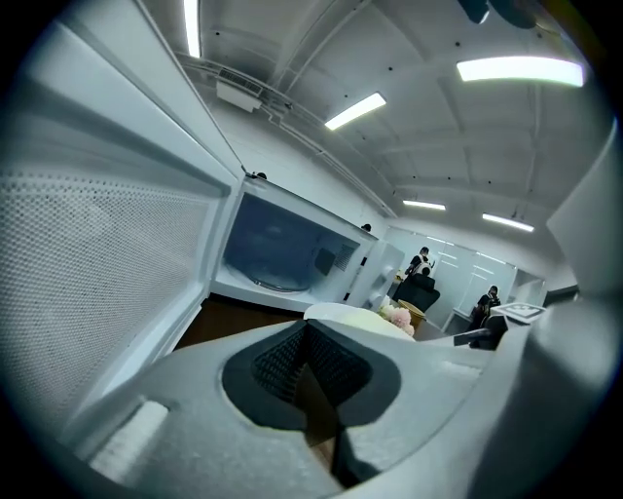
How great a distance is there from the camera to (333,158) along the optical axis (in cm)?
316.9

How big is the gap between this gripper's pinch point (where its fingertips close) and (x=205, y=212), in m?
0.17

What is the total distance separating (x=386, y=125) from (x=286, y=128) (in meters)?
2.17

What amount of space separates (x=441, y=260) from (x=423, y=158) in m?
2.79

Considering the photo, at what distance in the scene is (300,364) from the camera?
0.300 ft

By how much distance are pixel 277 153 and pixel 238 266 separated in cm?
346.5

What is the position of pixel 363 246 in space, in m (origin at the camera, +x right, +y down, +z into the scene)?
(0.133, -0.004, 0.351)

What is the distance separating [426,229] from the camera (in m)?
3.87

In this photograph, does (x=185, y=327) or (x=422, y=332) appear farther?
(x=422, y=332)

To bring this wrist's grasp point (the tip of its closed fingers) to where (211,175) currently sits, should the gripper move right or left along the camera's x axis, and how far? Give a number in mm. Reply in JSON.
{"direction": "left", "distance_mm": 104}

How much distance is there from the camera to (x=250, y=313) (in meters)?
0.28

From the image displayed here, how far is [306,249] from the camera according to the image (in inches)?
22.73

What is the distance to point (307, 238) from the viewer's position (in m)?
0.57

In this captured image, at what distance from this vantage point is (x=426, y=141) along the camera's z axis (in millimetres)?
2229

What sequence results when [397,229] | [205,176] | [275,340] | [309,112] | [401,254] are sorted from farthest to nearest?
1. [397,229]
2. [309,112]
3. [401,254]
4. [205,176]
5. [275,340]

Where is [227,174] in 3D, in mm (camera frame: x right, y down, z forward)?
(-97, -86, 151)

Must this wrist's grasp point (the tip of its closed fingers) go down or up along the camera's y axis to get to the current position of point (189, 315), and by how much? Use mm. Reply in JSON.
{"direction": "down", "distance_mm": 44}

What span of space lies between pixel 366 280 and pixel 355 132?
4037mm

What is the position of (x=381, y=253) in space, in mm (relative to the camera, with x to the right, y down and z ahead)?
(175, 15, 338)

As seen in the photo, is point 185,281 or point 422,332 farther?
point 422,332

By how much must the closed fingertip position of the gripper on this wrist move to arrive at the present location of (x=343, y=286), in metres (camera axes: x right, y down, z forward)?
(0.077, 0.044, 0.252)

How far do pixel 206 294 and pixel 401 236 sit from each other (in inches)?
211.58

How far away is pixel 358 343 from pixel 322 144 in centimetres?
387.3

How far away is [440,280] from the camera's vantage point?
3225mm

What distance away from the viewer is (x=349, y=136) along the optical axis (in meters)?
3.07

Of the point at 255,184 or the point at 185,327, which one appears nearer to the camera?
the point at 185,327

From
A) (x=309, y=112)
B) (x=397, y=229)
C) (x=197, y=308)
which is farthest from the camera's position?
(x=397, y=229)
